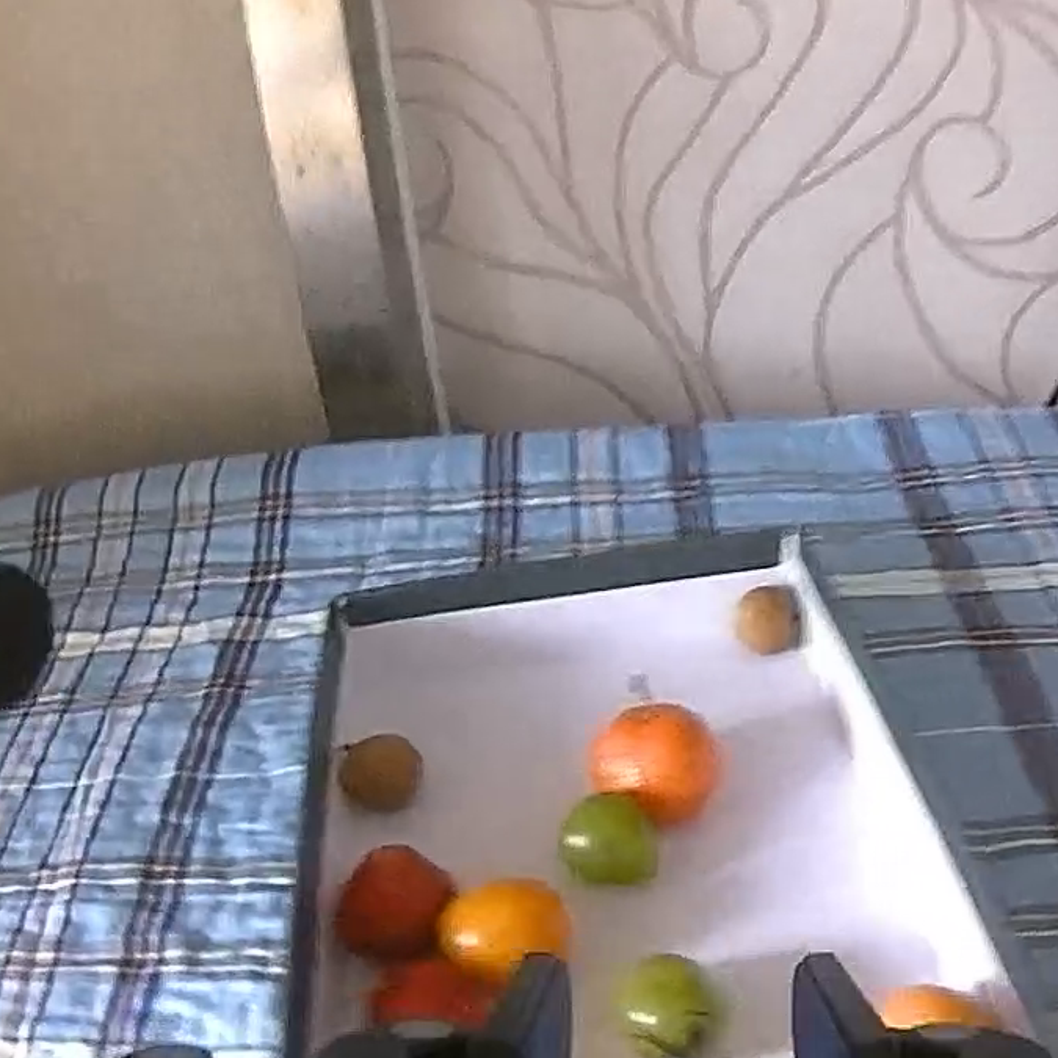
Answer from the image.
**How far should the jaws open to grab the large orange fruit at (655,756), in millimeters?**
around 37mm

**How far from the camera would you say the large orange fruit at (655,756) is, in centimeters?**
around 34.2cm

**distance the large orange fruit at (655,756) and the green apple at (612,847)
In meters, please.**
around 0.032m

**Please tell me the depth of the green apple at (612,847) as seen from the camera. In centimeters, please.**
around 32.5cm

